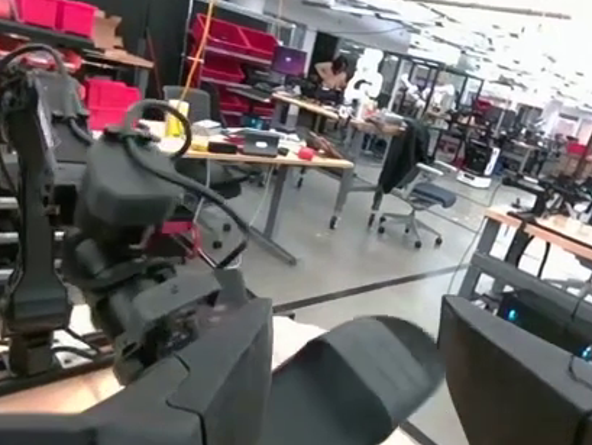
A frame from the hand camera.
the point at (294, 215) camera distance: 4.15 metres
farther from lens, the point at (372, 77) or the point at (466, 157): the point at (466, 157)
distance from the point at (294, 215) to the point at (372, 77): 1.32 metres
depth reading for the point at (455, 254): 4.23 metres
the point at (576, 199) z-depth: 2.90 metres
